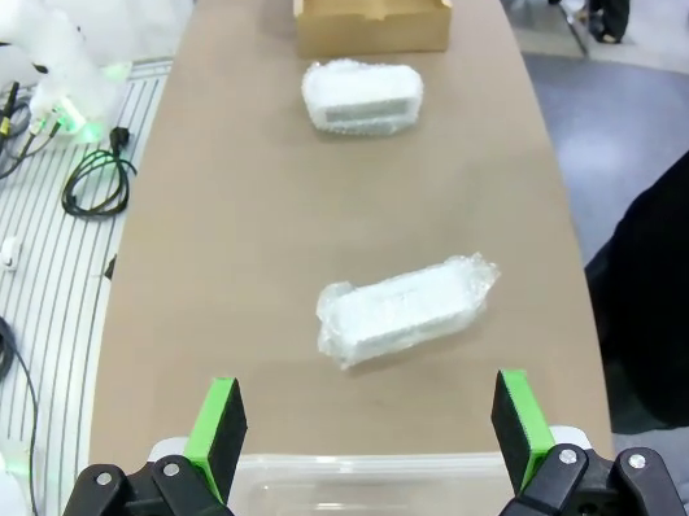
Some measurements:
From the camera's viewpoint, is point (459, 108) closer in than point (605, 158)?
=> Yes.
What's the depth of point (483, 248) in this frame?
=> 55.8 cm.
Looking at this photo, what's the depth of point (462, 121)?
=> It's about 64.8 cm away.
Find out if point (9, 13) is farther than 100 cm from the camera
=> No.
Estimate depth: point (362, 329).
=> 44.2 cm, roughly.
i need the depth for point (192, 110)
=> 68.8 cm, roughly.
